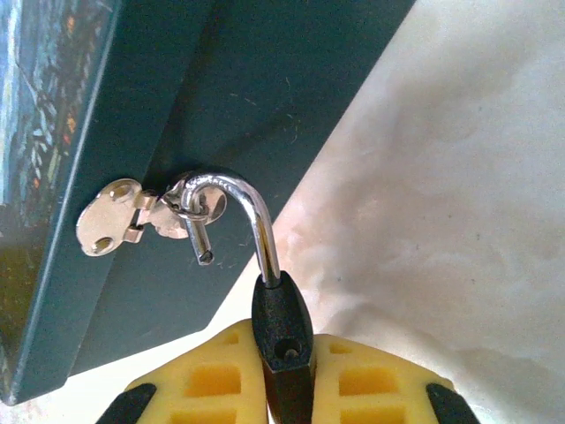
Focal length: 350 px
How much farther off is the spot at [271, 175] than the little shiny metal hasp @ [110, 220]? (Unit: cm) Around 3.1 centimeters
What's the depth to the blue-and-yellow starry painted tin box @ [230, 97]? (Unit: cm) Around 8.6 centimeters
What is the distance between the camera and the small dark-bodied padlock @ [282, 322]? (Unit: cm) Around 8.2 centimeters
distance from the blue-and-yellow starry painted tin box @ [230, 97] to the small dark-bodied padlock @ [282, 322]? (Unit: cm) Around 5.6 centimeters
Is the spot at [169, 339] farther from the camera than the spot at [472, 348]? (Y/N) Y
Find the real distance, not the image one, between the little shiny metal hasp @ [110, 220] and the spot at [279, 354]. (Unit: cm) Around 5.1 centimeters
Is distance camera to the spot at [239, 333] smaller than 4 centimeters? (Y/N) N
